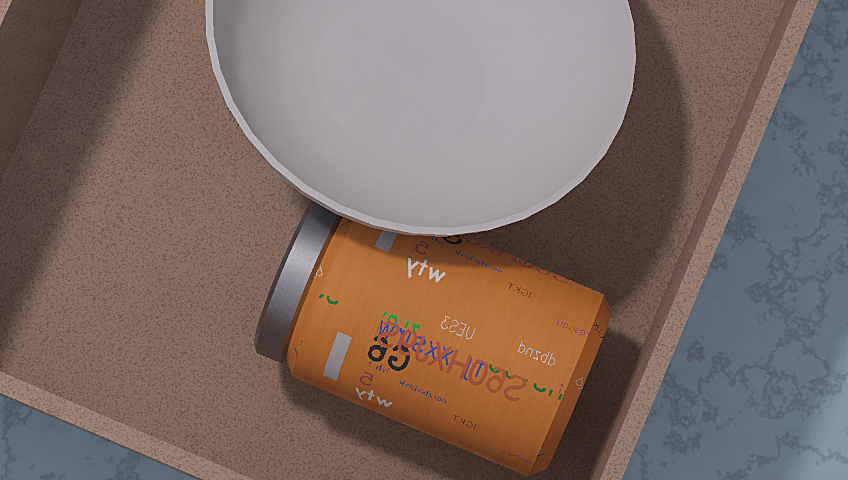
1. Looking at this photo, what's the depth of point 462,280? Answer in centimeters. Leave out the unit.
102.8
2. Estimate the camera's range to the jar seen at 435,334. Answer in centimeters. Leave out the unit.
102.0
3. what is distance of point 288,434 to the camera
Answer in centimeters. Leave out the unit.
109.6
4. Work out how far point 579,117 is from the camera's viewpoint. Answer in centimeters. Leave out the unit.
106.7
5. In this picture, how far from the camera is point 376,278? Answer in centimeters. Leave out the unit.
102.3
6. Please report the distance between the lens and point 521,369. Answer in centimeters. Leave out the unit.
101.8
